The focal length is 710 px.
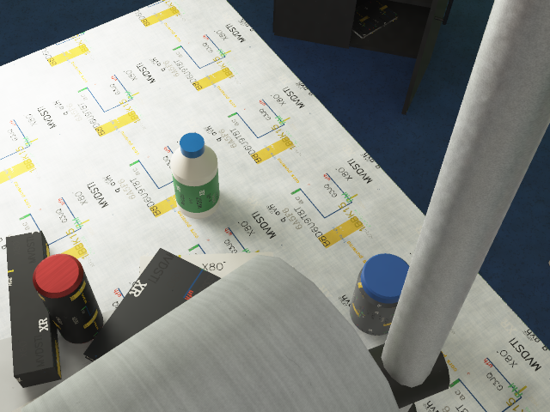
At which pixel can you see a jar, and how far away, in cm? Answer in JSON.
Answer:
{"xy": [378, 293], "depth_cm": 78.9}

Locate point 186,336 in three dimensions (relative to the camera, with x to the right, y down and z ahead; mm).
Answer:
(-33, 48, 265)

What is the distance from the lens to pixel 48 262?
30.04 inches

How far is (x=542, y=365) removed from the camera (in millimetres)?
860

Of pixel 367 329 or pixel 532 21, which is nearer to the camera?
pixel 532 21

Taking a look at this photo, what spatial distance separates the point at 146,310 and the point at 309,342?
2.057 ft

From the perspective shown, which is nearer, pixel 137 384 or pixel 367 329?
pixel 137 384

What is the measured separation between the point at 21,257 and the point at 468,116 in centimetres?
64.9

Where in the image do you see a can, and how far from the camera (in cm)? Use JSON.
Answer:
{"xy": [68, 298], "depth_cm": 75.3}

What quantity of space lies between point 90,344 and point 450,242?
0.52 m

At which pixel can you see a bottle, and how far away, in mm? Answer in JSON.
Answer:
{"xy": [195, 177], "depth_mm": 881}

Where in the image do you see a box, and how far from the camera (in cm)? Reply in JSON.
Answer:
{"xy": [30, 313], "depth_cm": 83.0}

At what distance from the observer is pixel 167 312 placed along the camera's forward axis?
2.812 ft

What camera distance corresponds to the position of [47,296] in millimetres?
745

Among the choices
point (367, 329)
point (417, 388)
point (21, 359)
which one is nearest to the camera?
point (417, 388)

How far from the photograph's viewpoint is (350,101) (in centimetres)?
229.6

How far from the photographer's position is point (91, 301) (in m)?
0.80

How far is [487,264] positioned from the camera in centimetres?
198.5

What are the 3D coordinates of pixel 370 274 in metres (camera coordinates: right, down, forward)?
(0.108, 0.077, 0.802)

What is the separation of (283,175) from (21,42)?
5.619ft

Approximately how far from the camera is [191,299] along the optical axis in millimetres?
295
